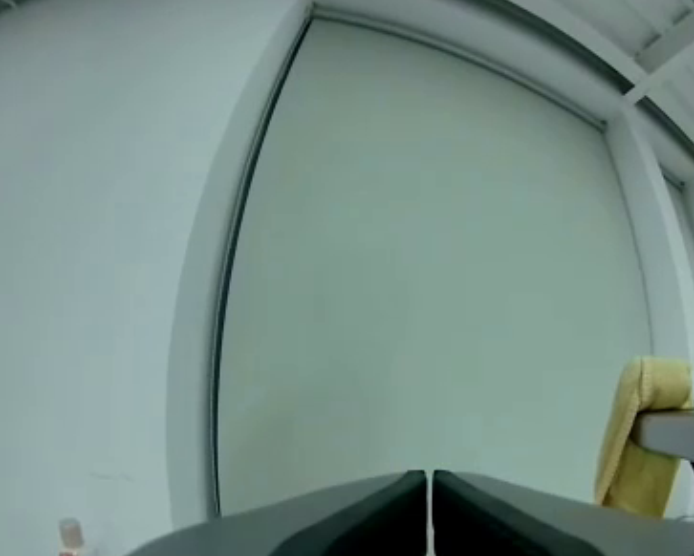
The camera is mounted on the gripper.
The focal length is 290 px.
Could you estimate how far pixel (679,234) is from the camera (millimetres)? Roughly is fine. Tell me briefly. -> 845 millimeters, roughly.
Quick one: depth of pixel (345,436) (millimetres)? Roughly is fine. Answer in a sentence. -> I'd say 566 millimeters.
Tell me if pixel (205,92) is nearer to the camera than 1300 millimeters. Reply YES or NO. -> YES
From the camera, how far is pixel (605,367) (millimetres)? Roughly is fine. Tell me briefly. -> Around 706 millimeters.
